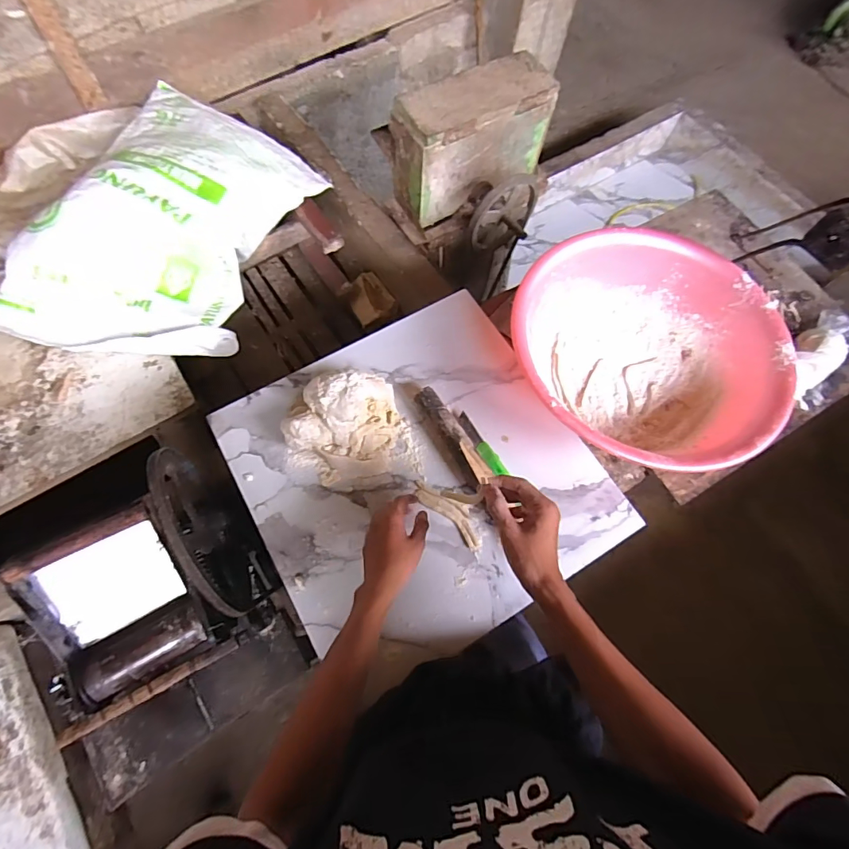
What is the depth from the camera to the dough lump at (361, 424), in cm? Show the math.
Edge pixels: (280, 429), (412, 429)
True size across the line of sight ≈ 19.7 cm
Size in the image = 412 - 280 = 132 px
Focal length ≈ 460 px
Depth = focal length * true size / size in the image = 460 * 19.7 / 132 = 68.7 cm
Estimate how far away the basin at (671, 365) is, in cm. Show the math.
Edge pixels: (512, 345), (794, 347)
True size across the line of sight ≈ 45.1 cm
Size in the image = sqrt((794 - 512)^2 + (347 - 345)^2) = 282 px
Depth = focal length * true size / size in the image = 460 * 45.1 / 282 = 73.6 cm
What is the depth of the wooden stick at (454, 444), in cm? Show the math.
Edge pixels: (421, 388), (483, 486)
True size across the line of sight ≈ 17.7 cm
Size in the image = sqrt((483 - 421)^2 + (486 - 388)^2) = 116 px
Depth = focal length * true size / size in the image = 460 * 17.7 / 116 = 70.2 cm
